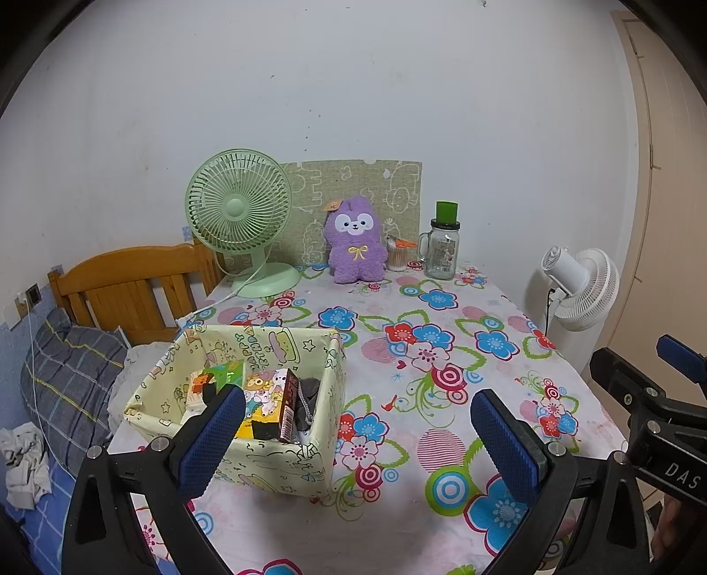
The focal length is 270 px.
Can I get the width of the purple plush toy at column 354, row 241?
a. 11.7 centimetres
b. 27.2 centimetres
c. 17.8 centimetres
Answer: a.
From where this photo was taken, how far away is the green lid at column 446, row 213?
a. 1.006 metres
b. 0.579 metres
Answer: b.
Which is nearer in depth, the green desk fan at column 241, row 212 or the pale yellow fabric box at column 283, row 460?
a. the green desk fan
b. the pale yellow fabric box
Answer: b.
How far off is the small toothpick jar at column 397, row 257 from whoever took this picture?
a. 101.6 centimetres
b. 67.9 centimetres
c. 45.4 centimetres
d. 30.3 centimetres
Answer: b.
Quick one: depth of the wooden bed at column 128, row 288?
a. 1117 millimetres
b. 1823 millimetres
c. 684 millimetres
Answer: c.
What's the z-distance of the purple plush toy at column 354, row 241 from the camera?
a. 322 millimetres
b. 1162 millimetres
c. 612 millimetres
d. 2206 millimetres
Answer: c.
